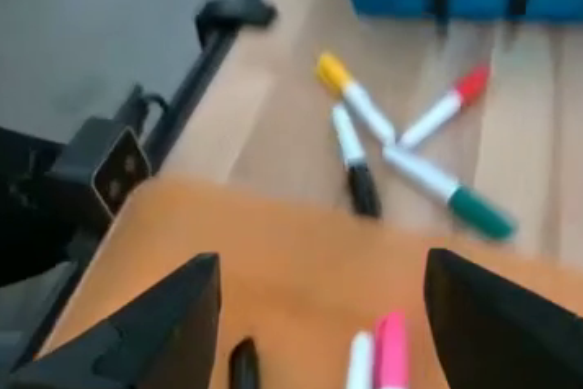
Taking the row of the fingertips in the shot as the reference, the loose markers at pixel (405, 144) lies above it.
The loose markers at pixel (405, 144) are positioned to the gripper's right.
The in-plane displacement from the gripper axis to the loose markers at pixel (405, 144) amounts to 7 cm to the right and 4 cm down.
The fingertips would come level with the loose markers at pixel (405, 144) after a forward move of 22 cm.
